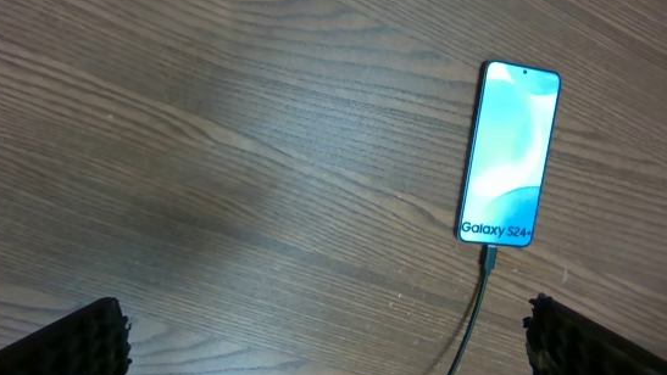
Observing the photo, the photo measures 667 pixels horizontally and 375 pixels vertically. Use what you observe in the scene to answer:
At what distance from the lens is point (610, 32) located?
0.369 meters

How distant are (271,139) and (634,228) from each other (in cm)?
37.0

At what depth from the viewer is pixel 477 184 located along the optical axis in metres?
0.346

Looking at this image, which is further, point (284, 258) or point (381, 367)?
point (381, 367)

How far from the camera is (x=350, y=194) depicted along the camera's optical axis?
0.327 m

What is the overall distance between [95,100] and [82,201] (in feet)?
0.242

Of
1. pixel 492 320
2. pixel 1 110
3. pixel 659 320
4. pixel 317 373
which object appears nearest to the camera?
pixel 1 110

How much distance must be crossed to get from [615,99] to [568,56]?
66 mm

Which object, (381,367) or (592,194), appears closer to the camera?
(381,367)

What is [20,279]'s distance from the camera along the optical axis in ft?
0.905

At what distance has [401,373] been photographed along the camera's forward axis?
361 mm

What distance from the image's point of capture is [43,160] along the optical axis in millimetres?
270

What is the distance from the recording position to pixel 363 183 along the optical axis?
1.080ft

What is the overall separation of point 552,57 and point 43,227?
43.8 cm

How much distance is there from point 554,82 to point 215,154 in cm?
29.4

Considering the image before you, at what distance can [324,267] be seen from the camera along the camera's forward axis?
330mm

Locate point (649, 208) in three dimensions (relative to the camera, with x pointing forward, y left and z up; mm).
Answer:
(406, -315, -21)

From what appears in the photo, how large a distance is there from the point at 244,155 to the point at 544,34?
0.925 feet

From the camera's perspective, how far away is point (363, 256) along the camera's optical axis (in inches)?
13.29

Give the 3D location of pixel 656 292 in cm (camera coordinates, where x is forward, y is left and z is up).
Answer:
(42.2, -33.4, -10.9)

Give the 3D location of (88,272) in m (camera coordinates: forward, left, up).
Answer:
(0.286, 0.182, -0.063)

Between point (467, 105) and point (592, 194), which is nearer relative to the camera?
point (467, 105)

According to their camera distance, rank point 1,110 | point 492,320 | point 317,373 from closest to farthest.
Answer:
point 1,110 < point 317,373 < point 492,320
